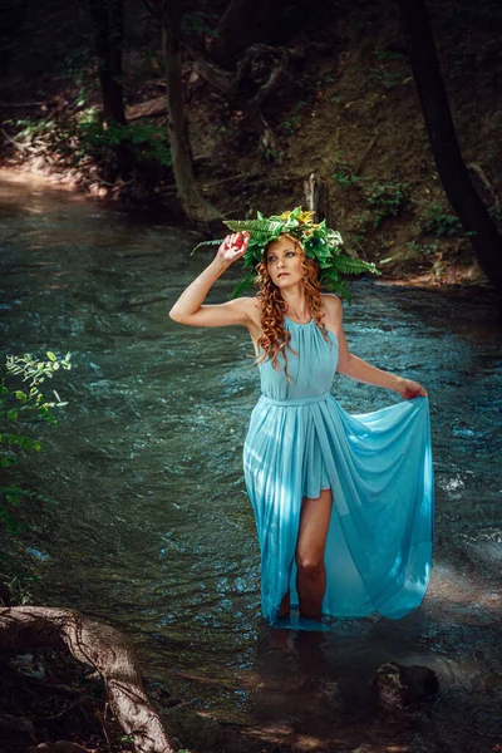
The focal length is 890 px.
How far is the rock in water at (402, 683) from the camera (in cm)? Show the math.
Edge pixels: (374, 685), (439, 685)
Actual span ~ 32.1 cm
Span in pixels = 439 - 374 = 65 px
Depth = focal length * actual span / span in pixels = 890 * 32.1 / 65 = 439.5 cm
